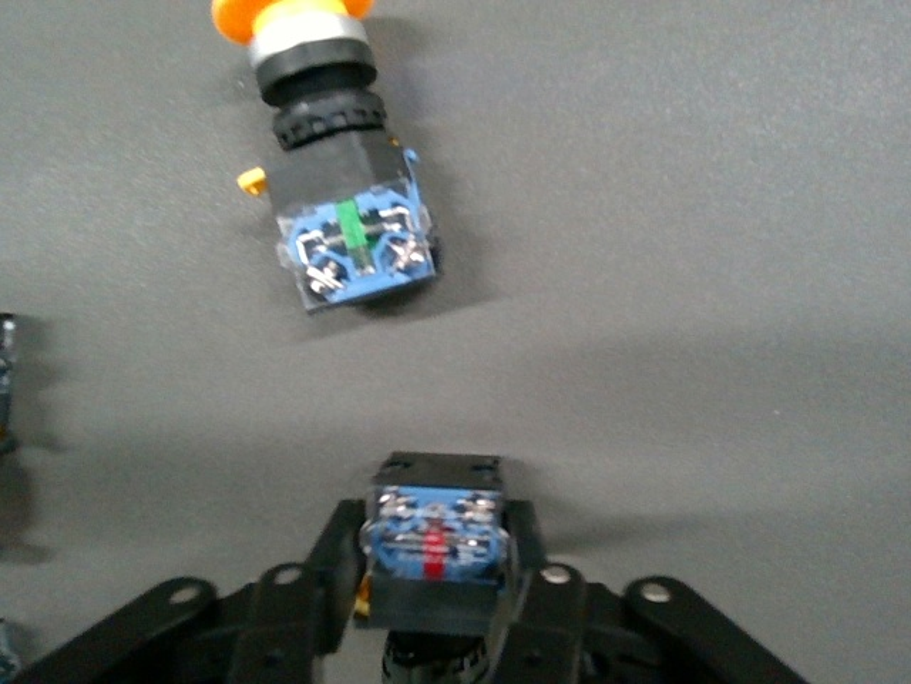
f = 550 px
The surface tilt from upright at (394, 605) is 88°.
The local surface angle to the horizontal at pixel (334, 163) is 6°.
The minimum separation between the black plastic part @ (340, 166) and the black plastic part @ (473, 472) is 68 mm.
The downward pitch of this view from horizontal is 83°.
